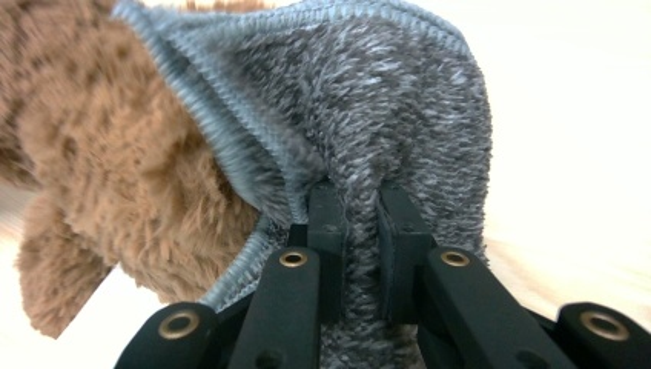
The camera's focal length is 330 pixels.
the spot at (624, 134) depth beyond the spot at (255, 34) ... 10 cm
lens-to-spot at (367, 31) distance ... 11 cm
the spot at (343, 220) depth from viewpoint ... 9 cm
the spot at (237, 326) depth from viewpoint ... 7 cm
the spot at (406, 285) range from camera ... 8 cm
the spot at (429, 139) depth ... 12 cm
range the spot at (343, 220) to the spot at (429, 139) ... 6 cm
